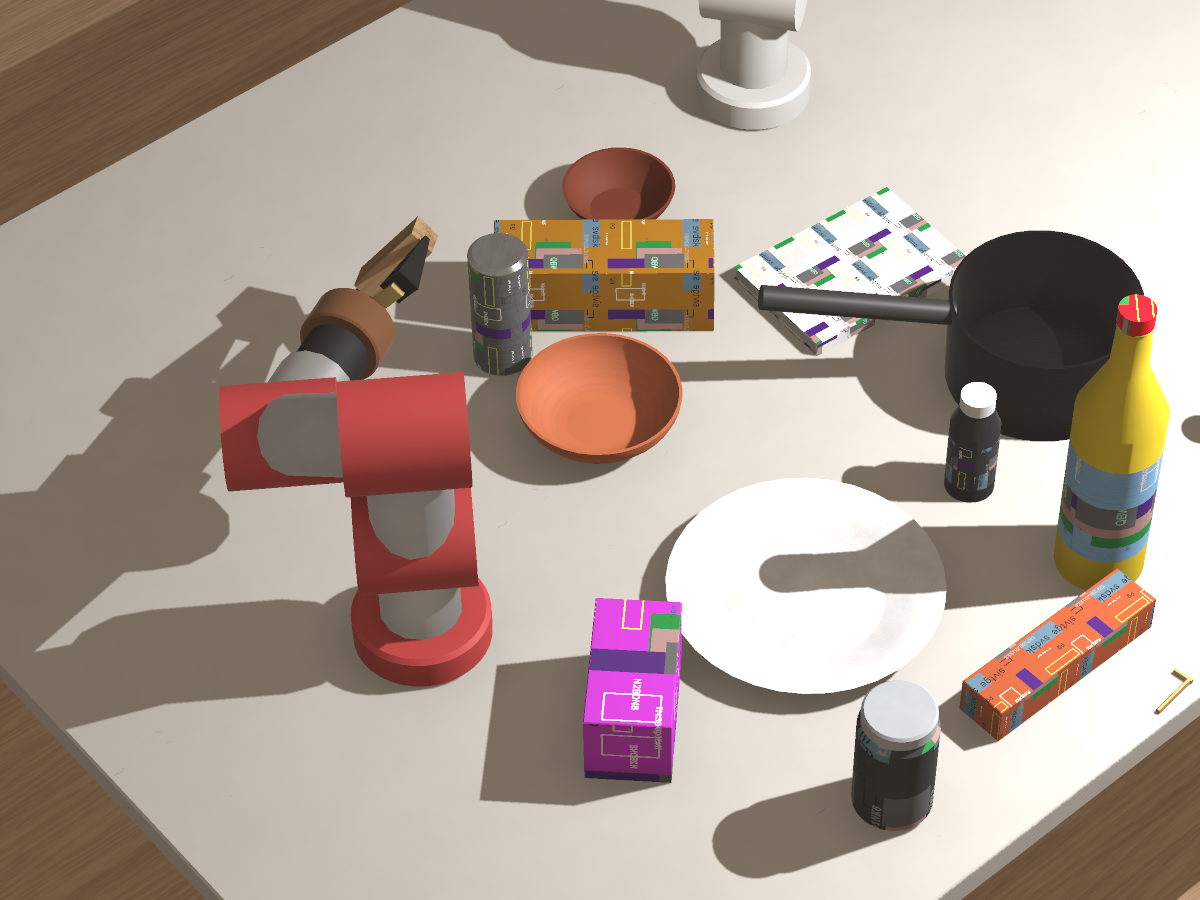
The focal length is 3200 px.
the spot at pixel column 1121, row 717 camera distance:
8.5 feet
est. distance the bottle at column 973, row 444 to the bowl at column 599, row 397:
1.1 feet
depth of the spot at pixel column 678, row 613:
8.5 feet
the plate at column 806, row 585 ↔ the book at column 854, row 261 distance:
1.2 feet
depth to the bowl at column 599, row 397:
9.3 feet
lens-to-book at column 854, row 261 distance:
9.6 feet
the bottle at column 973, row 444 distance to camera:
8.8 feet
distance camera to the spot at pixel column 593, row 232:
9.4 feet
